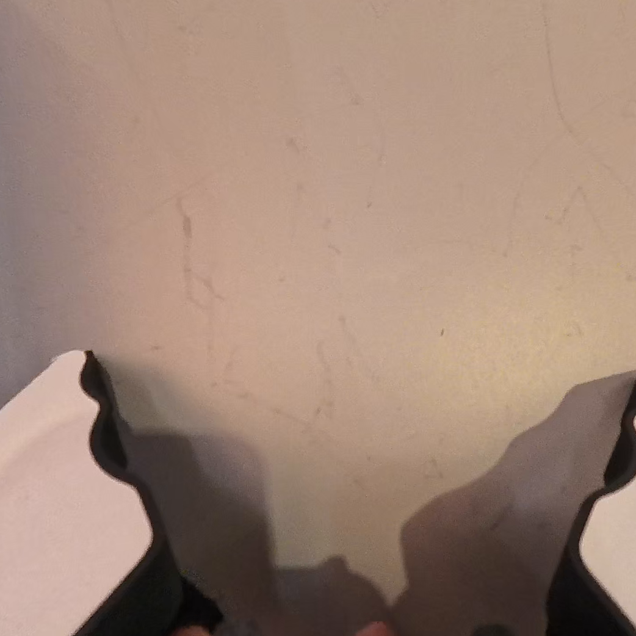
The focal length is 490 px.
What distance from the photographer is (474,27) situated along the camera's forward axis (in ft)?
0.495

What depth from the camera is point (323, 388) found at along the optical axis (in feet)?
0.436

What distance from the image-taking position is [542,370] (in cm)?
12.8

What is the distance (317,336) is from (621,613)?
0.313 feet

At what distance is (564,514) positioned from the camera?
11.9 cm

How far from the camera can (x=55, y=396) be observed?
0.102m

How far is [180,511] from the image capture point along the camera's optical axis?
13.0 centimetres

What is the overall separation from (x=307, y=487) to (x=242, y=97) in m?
0.112

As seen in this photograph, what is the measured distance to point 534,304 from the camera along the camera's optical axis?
13.2cm

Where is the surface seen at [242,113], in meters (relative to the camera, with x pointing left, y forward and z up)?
(0.020, 0.152, 0.057)

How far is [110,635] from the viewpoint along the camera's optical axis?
61 mm

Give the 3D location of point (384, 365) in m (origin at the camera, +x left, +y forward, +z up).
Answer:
(-0.019, 0.133, -0.014)

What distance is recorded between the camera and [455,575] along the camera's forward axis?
0.119m

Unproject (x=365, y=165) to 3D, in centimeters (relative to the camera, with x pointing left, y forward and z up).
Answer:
(-1.5, 14.5, 4.2)
